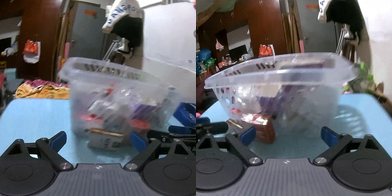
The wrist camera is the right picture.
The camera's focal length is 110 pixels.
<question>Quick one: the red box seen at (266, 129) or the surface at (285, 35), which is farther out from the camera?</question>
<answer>The surface at (285, 35).</answer>
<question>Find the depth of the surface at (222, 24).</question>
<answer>Close to 6.6ft.</answer>
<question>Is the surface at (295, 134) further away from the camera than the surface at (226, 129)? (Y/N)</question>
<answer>Y</answer>
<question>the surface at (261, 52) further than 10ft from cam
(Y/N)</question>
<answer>N</answer>
